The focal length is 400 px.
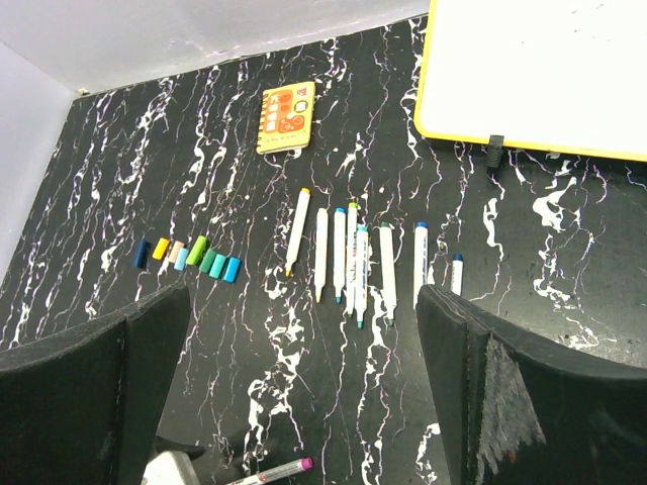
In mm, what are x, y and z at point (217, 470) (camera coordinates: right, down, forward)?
(-115, 243, 427)

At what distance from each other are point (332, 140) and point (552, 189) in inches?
10.33

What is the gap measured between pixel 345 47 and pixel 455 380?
1.825 feet

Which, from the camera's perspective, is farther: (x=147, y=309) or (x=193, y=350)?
(x=193, y=350)

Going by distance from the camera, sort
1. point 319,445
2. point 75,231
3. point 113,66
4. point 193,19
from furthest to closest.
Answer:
1. point 113,66
2. point 75,231
3. point 193,19
4. point 319,445

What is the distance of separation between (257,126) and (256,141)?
2.7 centimetres

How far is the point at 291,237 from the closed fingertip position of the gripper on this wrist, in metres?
0.331

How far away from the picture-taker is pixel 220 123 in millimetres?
616

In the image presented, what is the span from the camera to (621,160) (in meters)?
0.370

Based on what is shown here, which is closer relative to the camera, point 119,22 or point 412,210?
point 412,210

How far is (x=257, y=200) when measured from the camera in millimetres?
533

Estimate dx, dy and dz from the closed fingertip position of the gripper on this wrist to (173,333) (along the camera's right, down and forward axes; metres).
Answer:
(-0.041, 0.012, -0.019)

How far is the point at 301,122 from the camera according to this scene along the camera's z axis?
535mm

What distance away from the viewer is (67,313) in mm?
609

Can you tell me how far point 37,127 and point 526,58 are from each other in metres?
0.876

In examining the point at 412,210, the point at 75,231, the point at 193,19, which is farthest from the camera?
the point at 75,231

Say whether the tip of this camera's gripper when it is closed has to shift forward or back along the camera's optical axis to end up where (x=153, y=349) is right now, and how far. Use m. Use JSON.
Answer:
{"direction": "back", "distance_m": 0.035}

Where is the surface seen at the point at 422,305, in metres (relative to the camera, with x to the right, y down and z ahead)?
(0.035, 0.021, 0.142)

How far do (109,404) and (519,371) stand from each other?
0.088 m

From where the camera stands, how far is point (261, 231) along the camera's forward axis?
1.680 feet

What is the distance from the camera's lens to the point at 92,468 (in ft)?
0.274

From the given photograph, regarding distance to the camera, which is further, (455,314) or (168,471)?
(168,471)

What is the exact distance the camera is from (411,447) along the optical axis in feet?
1.182

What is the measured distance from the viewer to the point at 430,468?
1.144ft

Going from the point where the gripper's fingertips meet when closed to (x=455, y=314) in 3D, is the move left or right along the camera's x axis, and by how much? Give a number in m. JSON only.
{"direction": "right", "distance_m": 0.044}

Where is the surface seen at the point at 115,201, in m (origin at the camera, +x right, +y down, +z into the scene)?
(-0.345, -0.074, 0.655)

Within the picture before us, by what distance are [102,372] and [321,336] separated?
354 mm
